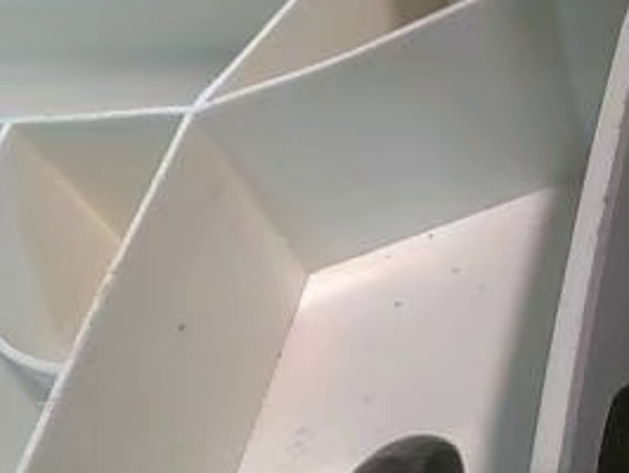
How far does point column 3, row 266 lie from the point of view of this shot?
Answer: 15.9 cm.
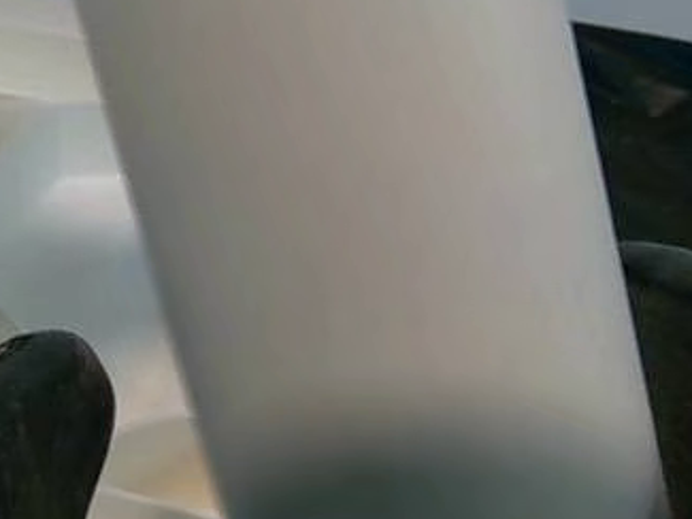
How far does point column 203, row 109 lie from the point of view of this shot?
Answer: 6.5 cm.
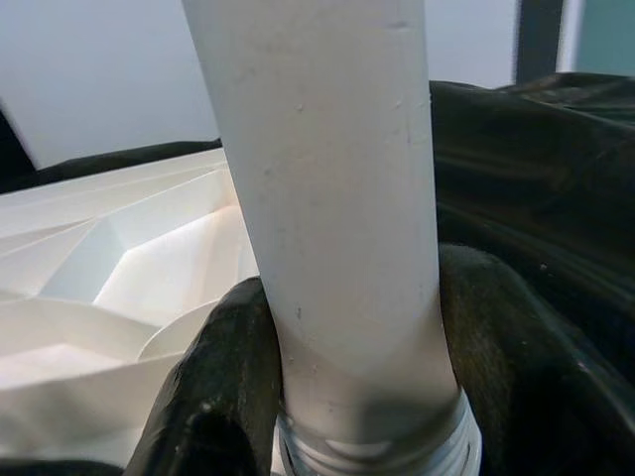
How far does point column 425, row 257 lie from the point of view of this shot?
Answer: 6.9 cm.
